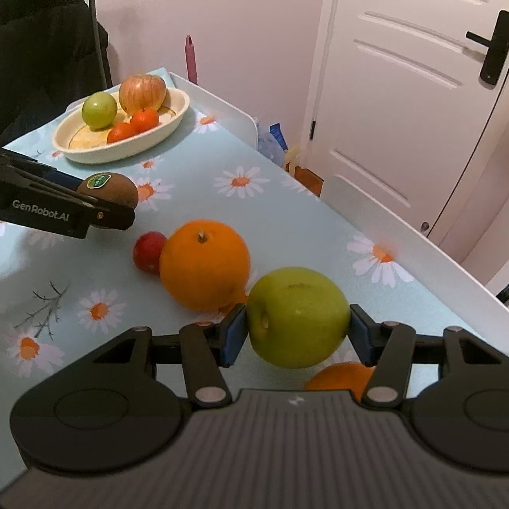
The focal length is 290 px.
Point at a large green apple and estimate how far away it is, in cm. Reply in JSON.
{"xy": [298, 313], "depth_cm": 11.5}
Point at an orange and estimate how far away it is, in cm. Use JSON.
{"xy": [205, 259], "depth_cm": 16.5}
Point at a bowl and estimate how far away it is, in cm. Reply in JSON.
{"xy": [72, 135], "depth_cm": 31.1}
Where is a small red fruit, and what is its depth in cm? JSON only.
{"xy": [148, 246], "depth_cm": 19.2}
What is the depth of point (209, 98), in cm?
35.3
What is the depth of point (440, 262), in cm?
20.6
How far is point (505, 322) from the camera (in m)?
0.175
